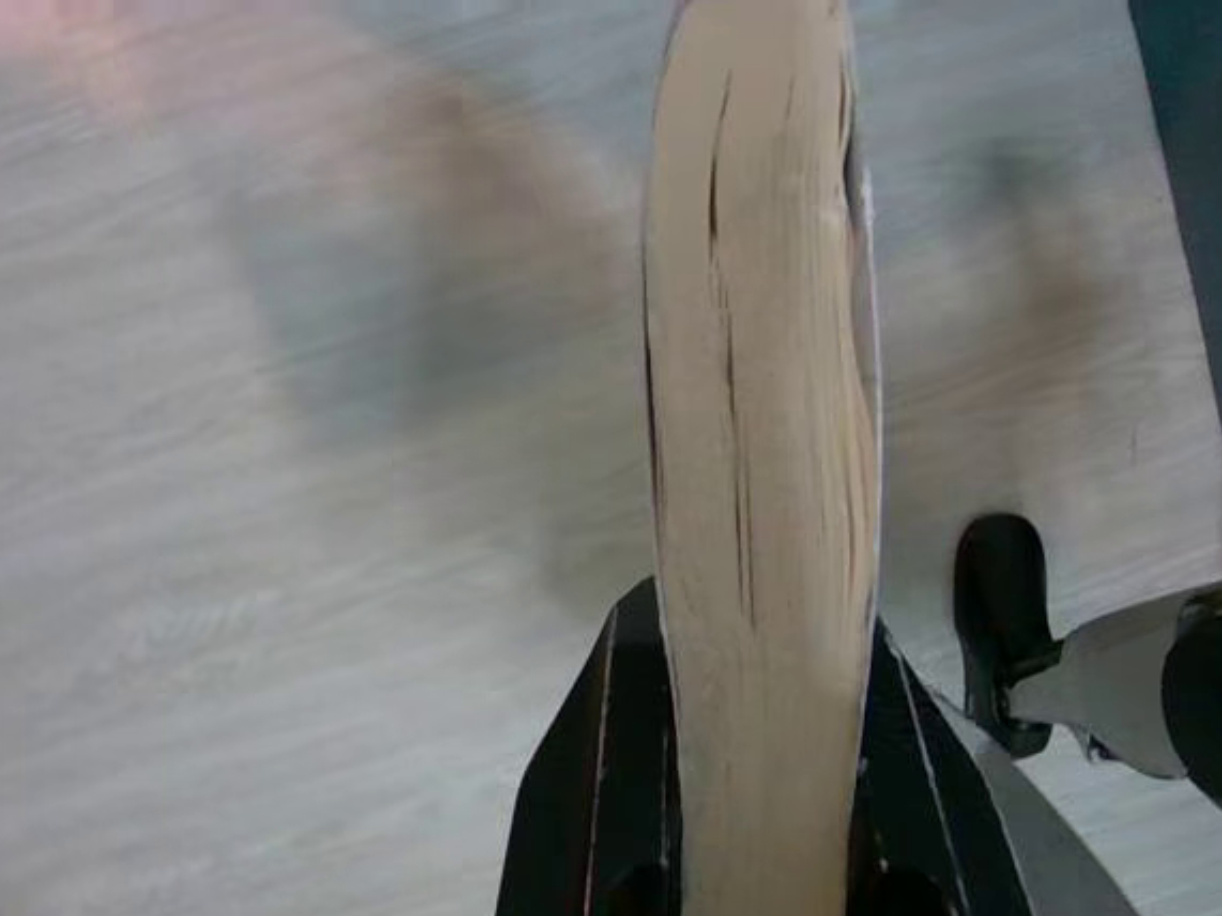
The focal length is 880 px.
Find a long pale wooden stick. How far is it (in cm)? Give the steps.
Position in the image: (756, 245)
Opposite edges: (657, 517), (876, 509)
Apparent size = √((876 - 657)² + (517 - 509)²) = 219 px
Real size ≈ 1.7 cm
Depth = focal length · real size / apparent size = 880 · 1.7 / 219 = 6.8 cm
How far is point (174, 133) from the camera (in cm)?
63.7
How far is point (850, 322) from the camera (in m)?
0.067
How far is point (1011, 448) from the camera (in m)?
0.653
